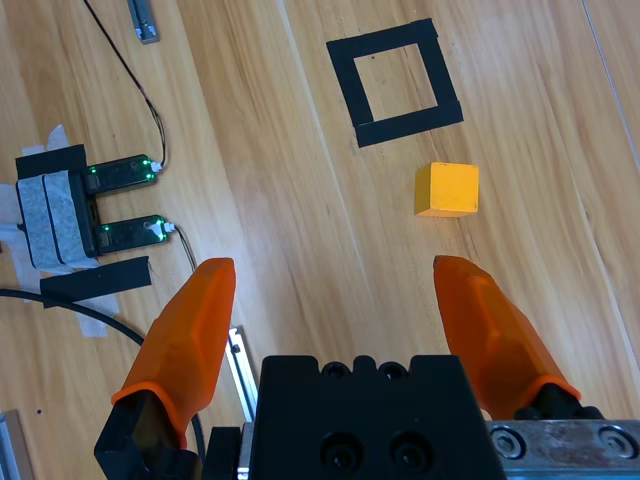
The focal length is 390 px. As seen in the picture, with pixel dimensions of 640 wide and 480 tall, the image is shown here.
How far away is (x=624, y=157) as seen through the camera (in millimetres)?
370

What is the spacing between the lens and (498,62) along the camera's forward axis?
366mm

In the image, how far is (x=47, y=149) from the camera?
328 mm

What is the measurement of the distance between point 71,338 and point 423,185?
318 millimetres

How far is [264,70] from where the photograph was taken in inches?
13.67

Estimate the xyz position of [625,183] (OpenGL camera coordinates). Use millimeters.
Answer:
(290, 62, -368)

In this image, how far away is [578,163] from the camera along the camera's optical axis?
0.365m

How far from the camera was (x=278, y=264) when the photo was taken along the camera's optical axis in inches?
13.29

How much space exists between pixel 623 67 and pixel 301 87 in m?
0.313

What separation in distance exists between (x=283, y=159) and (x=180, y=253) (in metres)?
0.120

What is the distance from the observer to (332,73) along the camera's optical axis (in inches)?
13.87

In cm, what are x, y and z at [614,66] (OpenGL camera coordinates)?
(28.5, 17.6, -37.5)

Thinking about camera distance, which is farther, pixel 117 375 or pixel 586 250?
pixel 586 250

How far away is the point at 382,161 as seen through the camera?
351mm

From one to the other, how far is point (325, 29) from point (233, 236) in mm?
206

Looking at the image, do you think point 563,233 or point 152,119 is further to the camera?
point 563,233

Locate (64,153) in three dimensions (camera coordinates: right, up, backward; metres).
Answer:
(-0.216, 0.080, -0.328)

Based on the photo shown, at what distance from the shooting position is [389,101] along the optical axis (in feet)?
1.164

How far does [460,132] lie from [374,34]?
120 millimetres

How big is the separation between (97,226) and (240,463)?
0.302 m
